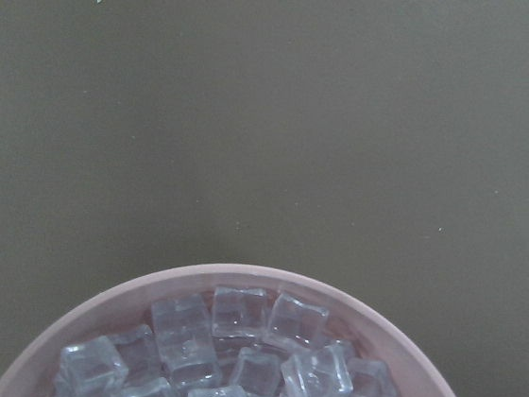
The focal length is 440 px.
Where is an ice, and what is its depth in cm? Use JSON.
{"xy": [240, 311], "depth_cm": 20.5}
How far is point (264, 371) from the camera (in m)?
0.208
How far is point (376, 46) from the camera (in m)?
0.276
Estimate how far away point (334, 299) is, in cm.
20.1
